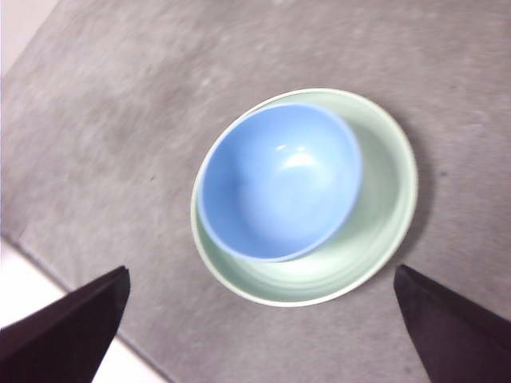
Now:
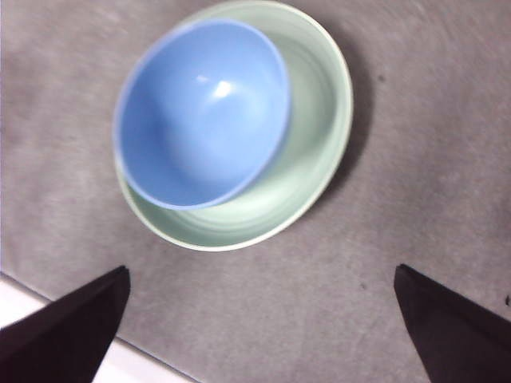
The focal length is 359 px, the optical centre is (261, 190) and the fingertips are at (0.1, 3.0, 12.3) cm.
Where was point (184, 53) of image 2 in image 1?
[269, 125]
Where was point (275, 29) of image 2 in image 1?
[350, 115]
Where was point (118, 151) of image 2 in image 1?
[199, 197]
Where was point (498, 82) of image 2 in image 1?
out of view
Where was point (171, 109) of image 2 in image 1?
[248, 170]
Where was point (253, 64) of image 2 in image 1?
[327, 142]
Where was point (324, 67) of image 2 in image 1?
[391, 155]
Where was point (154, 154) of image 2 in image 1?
[229, 205]
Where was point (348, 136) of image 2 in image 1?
[410, 221]
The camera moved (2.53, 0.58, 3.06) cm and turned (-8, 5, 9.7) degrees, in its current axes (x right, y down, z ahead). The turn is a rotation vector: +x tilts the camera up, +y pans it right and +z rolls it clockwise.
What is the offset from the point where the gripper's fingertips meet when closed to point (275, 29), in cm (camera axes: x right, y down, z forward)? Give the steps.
Match in image 1: (350, 115)
Lens distortion: small
Without the rotation = (350, 115) rotated by (8, -5, -9.7) degrees = (302, 51)
Parallax in x = 302 - 275 = 27 px
Pixels from centre = 302 - 261 = 41 px
Depth = (focal length × move right - pixels from centre × move ahead) / parallax = (359 × 2.53 - 41 × 3.06) / 27 = (908.27 - 125.46) / 27 = 782.81 / 27 = 29.0 cm
Right of the camera = (x - centre x) × depth / focal length = (275 - 261) × 29.0 / 359 = 1.1 cm
Down from the camera = (y - centre y) × depth / focal length = (29 - 190) × 29.0 / 359 = -13.0 cm
Offset = (right, down, depth) - fingertips = (1.1, -13.0, 29.0) - (0.1, 3.0, 12.3) = (1.0, -16.0, 16.7) cm
Would closing now pinch that exact spot? no
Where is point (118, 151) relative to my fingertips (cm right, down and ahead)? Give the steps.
Match in image 1: (199, 197)
Lens distortion: small
Without the rotation = (199, 197) rotated by (8, -5, -9.7) degrees = (164, 160)
Parallax in x = 164 - 118 = 46 px
Pixels from centre = 164 - 261 = -97 px
Depth = (focal length × move right - pixels from centre × move ahead) / parallax = (359 × 2.53 - (-97) × 3.06) / 46 = (908.27 - (-296.82)) / 46 = 1205.09 / 46 = 26.2 cm
Right of the camera = (x - centre x) × depth / focal length = (118 - 261) × 26.2 / 359 = -10.4 cm
Down from the camera = (y - centre y) × depth / focal length = (151 - 190) × 26.2 / 359 = -2.8 cm
Offset = (right, down, depth) - fingertips = (-10.4, -2.8, 26.2) - (0.1, 3.0, 12.3) = (-10.5, -5.8, 13.9) cm
Would closing now pinch that exact spot? no
